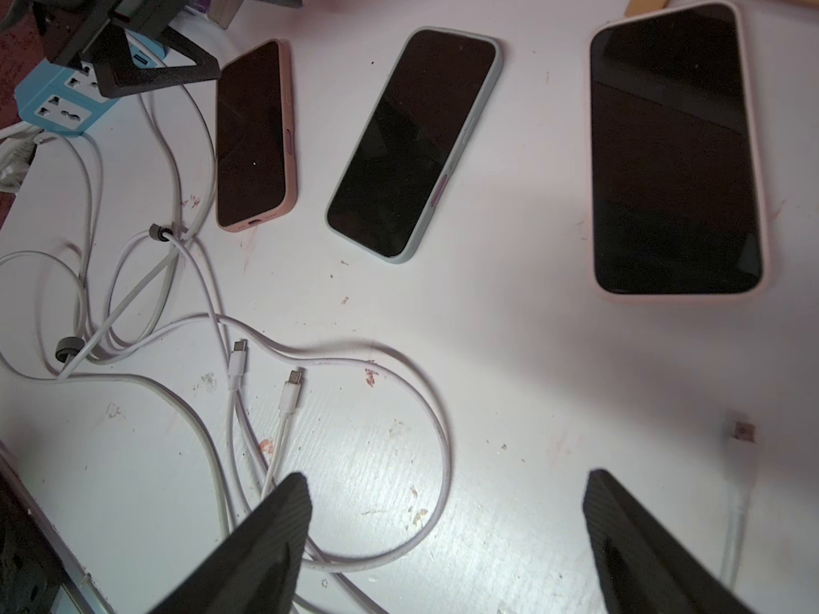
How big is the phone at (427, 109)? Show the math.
Real size ≈ 15.2 cm
Opposite edges: (362, 247), (464, 32)
Apparent size = √((464 - 362)² + (247 - 32)²) = 238 px
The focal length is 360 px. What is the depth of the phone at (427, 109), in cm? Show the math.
Distance = focal length × real size / apparent size = 360 × 15.2 / 238 = 23.0 cm
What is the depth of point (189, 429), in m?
0.277
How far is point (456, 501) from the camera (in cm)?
20.0
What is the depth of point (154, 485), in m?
0.279
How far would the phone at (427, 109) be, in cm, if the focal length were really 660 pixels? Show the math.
Distance = focal length × real size / apparent size = 660 × 15.2 / 238 = 42.2 cm
